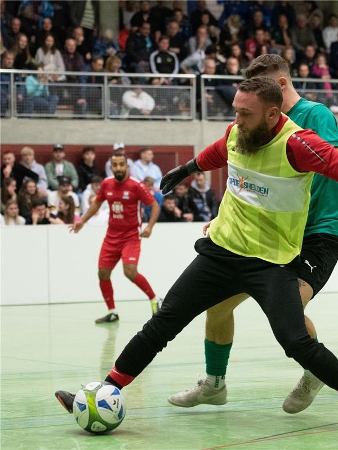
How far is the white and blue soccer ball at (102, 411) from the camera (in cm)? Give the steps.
Opposite edges: (72, 407), (125, 407)
Physical size ~ 29.9 cm
Apparent size = 125 - 72 = 53 px
Focal length ~ 920 px
Distance = focal length * physical size / apparent size = 920 * 29.9 / 53 = 519.0 cm
